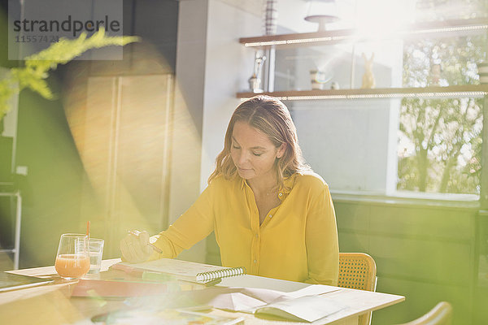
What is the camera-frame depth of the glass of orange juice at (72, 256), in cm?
149.5
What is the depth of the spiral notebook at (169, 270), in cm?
160.7
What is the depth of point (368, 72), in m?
4.06
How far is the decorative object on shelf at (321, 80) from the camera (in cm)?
427.0
